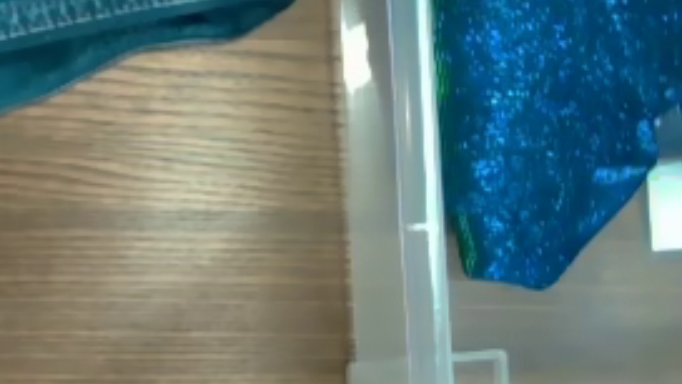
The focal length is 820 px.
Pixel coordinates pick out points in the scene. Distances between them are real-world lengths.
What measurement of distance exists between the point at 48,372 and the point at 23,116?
10.4cm

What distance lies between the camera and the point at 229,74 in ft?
1.129

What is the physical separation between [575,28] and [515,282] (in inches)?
4.40

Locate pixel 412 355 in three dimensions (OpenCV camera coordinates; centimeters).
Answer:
(1.8, 4.3, 22.4)

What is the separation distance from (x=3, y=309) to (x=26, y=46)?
0.109 m

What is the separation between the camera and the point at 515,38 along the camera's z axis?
13.77 inches

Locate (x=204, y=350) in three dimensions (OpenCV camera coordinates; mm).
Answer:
(-58, 65, 339)

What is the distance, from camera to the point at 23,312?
1.048ft

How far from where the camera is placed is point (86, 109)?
32.8cm

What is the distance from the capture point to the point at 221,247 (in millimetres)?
342

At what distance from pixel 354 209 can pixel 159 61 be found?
0.340ft

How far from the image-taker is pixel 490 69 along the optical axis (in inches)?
13.59

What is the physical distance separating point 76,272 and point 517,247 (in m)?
0.182

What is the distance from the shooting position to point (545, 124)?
0.351 meters

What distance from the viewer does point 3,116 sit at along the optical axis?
0.318 meters

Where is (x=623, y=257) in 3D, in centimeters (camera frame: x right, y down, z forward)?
(12.9, 3.0, 39.2)

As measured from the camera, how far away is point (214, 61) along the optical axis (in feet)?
1.123

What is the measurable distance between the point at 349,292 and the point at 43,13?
0.171 m
